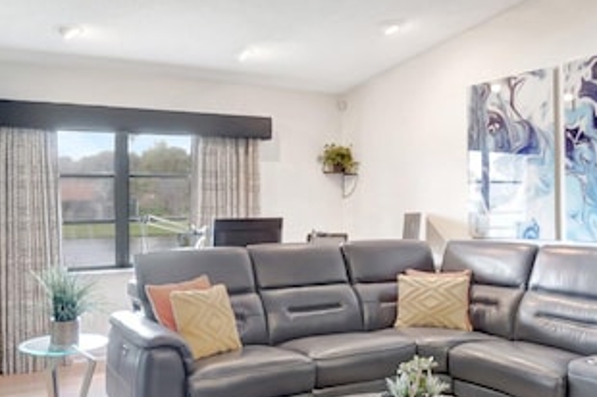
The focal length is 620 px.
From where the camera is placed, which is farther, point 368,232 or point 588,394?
point 368,232

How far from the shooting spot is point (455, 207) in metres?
5.35

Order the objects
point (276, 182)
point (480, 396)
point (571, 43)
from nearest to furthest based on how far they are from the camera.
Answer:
point (480, 396) → point (571, 43) → point (276, 182)

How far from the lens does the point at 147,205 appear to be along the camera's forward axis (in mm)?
5801

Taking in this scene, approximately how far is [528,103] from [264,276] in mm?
2393

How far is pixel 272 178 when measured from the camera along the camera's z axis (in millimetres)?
6397

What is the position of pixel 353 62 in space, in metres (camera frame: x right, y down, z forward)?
(0.53, -1.29, 5.95)

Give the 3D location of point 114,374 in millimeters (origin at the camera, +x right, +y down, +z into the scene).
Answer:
(-1056, 1016, 3557)

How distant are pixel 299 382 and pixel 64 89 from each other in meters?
3.41

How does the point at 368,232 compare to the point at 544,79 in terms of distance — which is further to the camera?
the point at 368,232

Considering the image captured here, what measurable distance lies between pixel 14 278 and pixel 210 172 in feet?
6.39

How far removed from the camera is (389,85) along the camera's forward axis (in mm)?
6171

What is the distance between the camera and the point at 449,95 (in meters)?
5.47

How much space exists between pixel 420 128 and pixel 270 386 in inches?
126

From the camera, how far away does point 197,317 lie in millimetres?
3561

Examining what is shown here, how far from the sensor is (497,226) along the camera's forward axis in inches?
194

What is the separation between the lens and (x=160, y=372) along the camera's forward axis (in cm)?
311

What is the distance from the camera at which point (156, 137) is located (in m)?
5.86

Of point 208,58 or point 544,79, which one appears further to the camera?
point 208,58

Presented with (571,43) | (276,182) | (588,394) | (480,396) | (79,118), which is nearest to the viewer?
(588,394)

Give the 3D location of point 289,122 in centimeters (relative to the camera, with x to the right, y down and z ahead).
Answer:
(-9, -79, 654)

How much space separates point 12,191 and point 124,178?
97cm

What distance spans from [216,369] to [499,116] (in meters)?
3.06
